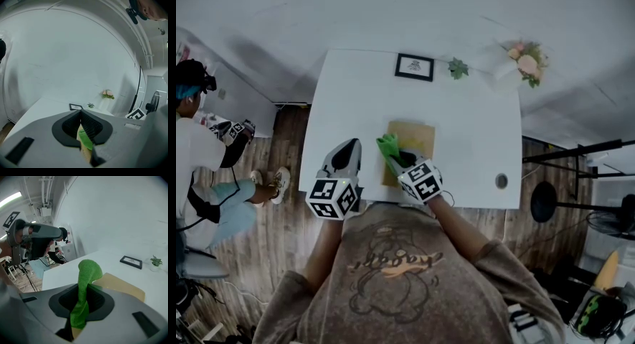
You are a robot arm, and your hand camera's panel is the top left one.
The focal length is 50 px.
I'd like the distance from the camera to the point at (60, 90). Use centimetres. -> 48.8
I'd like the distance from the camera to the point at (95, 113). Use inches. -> 3.4
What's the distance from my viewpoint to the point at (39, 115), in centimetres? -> 21.8
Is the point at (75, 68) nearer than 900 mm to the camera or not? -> yes
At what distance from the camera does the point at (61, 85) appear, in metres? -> 0.487
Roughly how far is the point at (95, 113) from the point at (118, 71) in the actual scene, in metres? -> 0.963
